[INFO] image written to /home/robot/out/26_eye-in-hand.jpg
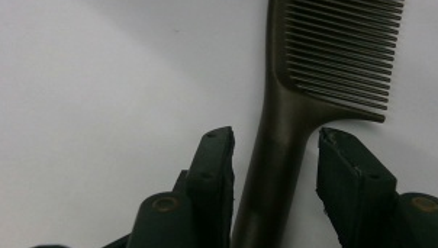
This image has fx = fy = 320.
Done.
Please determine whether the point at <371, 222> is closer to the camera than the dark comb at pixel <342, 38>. Yes.
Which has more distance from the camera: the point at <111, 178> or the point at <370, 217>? The point at <111, 178>.
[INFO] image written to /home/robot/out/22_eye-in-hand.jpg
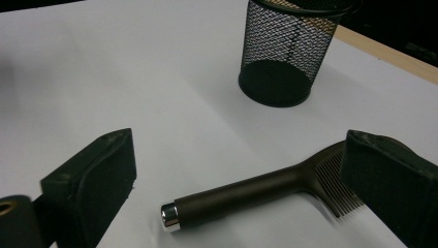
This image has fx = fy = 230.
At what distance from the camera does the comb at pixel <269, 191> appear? Around 15.5 cm.
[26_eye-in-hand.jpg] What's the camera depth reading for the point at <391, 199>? Around 6.8 cm.
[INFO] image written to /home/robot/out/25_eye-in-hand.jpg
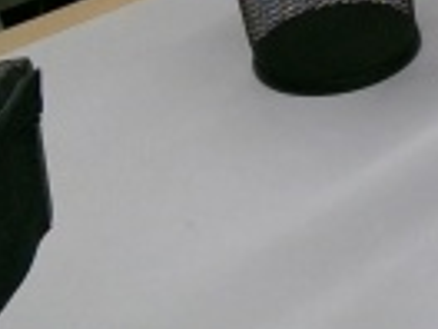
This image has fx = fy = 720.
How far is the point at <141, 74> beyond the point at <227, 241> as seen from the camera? Around 12.4 cm.
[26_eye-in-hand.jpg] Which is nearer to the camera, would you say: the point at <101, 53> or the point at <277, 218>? The point at <277, 218>.
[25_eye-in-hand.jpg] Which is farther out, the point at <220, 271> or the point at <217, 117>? The point at <217, 117>.
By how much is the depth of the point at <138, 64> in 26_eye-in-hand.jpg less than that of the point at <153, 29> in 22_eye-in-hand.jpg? 21.2 cm.
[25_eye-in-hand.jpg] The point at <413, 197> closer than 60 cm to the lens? Yes.
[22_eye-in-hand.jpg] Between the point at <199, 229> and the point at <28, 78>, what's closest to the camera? The point at <199, 229>.
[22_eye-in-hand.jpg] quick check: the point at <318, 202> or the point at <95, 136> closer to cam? The point at <318, 202>.
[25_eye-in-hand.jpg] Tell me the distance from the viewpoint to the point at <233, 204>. Around 27.8 cm.
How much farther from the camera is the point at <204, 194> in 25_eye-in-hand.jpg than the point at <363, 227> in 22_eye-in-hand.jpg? 13.3 cm.
